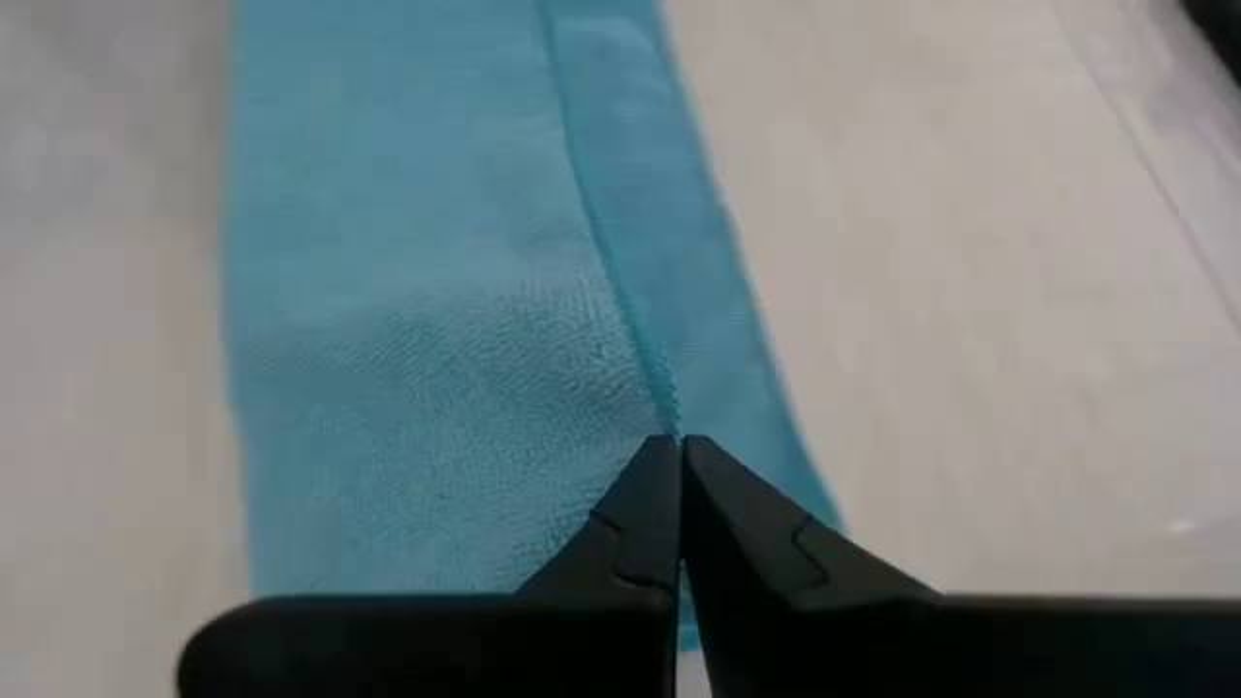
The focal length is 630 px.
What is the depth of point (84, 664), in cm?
16.6
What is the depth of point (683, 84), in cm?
26.6
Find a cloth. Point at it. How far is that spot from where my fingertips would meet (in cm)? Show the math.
Where the fingertips would meet: at (681, 459), depth ~ 10.9 cm
Cloth: at (493, 320), depth ~ 19.5 cm
Ahead = object depth - fingertip depth = 19.5 - 10.9 = 8.6 cm
Right of the fingertips ~ -4.9 cm
Down from the fingertips ~ -2.8 cm
Straight-line distance = sqrt(ahead**2 + right**2 + down**2) = sqrt(8.6**2 + (-4.9)**2 + (-2.8)**2) = 10.3 cm
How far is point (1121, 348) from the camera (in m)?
0.24
